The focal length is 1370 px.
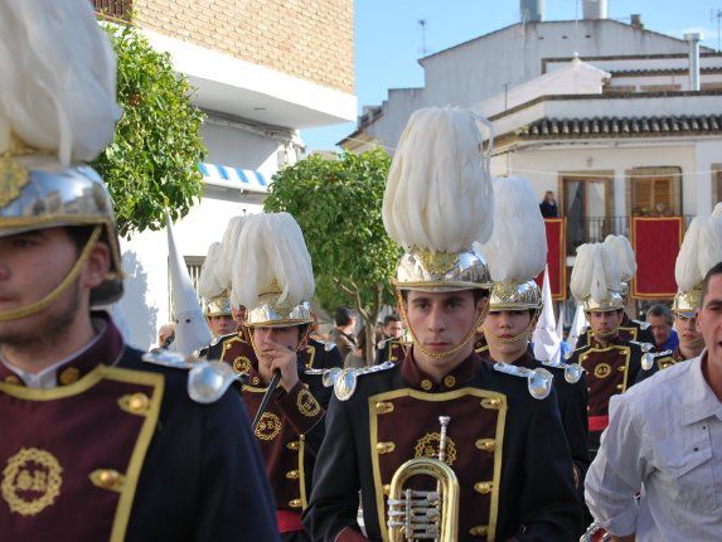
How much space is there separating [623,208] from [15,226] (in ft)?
121

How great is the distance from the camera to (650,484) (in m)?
5.32

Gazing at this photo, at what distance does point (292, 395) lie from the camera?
670 cm

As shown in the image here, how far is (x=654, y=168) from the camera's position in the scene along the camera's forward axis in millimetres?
38605

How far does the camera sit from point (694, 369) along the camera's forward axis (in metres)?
5.29

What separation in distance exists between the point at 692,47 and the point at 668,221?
357 inches

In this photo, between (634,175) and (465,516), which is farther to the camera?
(634,175)

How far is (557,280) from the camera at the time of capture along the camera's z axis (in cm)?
3316

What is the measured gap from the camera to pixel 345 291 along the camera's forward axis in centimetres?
2337

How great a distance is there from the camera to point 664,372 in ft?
17.9

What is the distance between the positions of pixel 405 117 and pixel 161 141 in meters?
36.7

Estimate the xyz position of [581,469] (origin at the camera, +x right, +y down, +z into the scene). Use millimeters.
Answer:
(1086, 978, 6736)

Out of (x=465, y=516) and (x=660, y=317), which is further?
(x=660, y=317)

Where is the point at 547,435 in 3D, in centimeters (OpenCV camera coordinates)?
(70, 62, 511)

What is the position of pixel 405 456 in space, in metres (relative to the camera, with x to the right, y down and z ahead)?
(0.17, 0.70, 5.14)

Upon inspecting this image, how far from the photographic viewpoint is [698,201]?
38451 mm

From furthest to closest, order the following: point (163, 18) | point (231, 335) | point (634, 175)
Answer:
point (634, 175), point (163, 18), point (231, 335)

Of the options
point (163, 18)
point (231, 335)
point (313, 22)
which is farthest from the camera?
point (313, 22)

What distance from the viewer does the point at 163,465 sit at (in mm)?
3120

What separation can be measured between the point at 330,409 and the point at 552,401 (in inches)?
34.2

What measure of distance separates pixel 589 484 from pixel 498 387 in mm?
562

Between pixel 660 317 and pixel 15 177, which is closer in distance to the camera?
pixel 15 177

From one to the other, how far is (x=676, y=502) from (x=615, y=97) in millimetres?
34717
